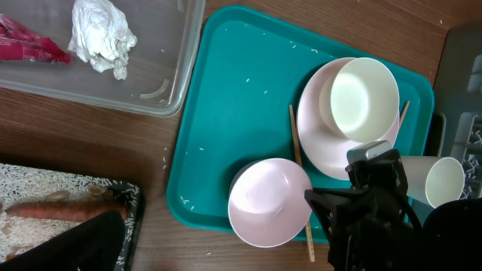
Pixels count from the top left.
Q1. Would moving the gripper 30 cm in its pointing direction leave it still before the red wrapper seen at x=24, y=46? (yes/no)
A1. no

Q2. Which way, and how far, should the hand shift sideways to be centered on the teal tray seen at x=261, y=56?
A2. It comes to 3 cm to the right.

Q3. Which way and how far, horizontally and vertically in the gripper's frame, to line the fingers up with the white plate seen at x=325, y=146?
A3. Shift 13 cm to the right and 11 cm down.

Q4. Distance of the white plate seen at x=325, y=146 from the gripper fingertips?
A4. Looks like 31 cm.

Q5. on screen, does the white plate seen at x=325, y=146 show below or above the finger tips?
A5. In the photo, the white plate seen at x=325, y=146 is above the finger tips.

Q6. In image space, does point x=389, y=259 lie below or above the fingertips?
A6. Point x=389, y=259 appears below the fingertips in the frame.

